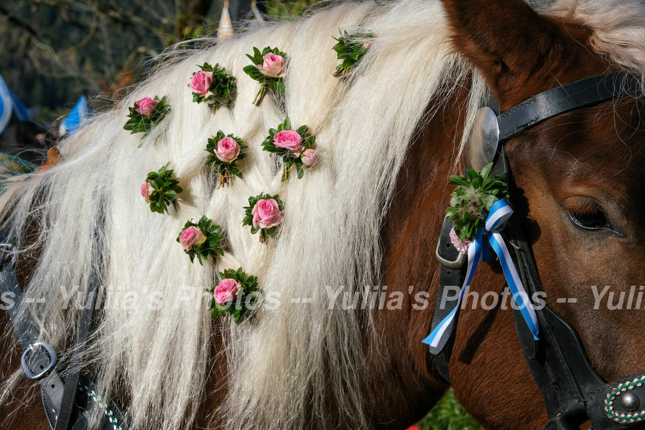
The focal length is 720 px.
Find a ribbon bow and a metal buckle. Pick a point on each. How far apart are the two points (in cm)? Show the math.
Ribbon bow: pixel (481, 256), depth ≈ 88.0 cm
Metal buckle: pixel (448, 262), depth ≈ 89.2 cm
Gap in the image plane ≈ 4.0 cm
Depth gap = 89.2 - 88.0 = 1.2 cm
Distance = √(gap in the image plane² + depth gap²) = √(4.0² + 1.2²) = 4.2 cm
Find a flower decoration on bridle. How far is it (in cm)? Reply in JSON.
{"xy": [480, 233], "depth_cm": 87.2}
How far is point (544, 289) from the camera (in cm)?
85.2
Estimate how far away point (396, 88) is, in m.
0.936
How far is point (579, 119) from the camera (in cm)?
83.3
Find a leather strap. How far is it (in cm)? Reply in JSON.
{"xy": [450, 305], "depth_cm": 90.9}
